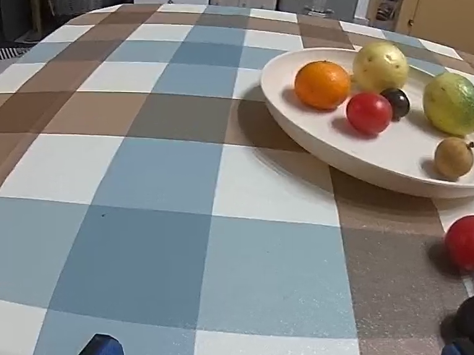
the spot where the tomato seen at (369, 112) is: what camera-relative move (left/right, up/down, forward/back) gets the plate seen at (414, 137) there?
4.2 cm to the left / 0.9 cm up / 2.9 cm back
Is the tomato seen at (369, 112) narrow enough to fit in a gripper that opens to 1.5 cm?
No
